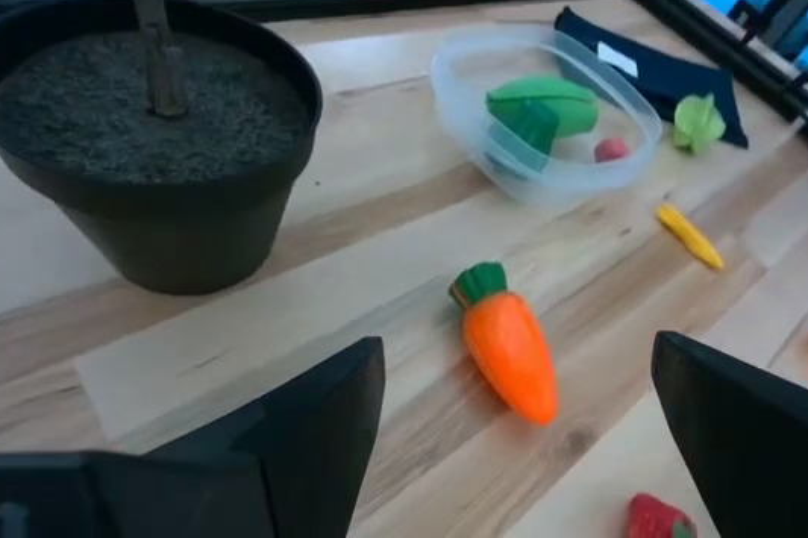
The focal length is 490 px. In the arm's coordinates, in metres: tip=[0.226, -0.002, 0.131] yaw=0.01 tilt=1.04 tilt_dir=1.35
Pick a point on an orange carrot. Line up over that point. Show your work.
Orange carrot: pixel (510, 349)
Spot straight below the gripper: (375, 500)
Gap right in the picture: about 0.054 m
Gap up in the picture: about 0.069 m
Picture right, in the arm's axes = (cos(yaw), sin(yaw)) = (cos(0.01), sin(0.01)) = (1.000, 0.010)
Picture up, in the arm's axes = (-sin(yaw), cos(yaw)) = (-0.010, 1.000)
Move = gap right * picture right + gap up * picture up = 0.054 * (1.000, 0.010) + 0.069 * (-0.010, 1.000) = (0.053, 0.070) m
Goal = tip + move = (0.226, -0.002) + (0.053, 0.070) = (0.279, 0.068) m
Length of the move = sqrt(0.053^2 + 0.070^2) = 0.088 m
Lined up already (within 0.02 m)? 0.088 >= 0.02, so no
